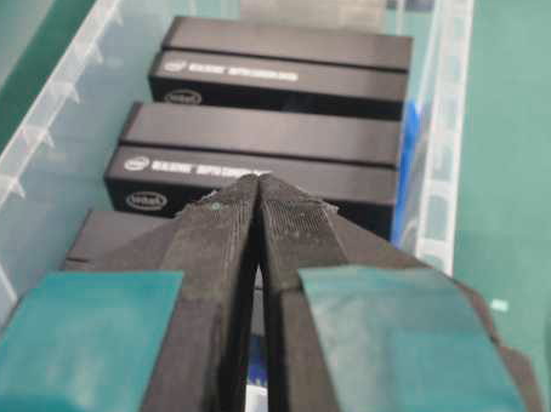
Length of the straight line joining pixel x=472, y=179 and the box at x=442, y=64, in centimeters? 17.4 cm
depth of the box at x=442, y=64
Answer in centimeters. 34.9 cm
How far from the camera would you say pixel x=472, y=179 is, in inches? 20.0 in
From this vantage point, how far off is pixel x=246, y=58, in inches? 16.4 in
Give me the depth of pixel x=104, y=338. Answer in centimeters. 7.4 cm
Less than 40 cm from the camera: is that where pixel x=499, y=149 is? no
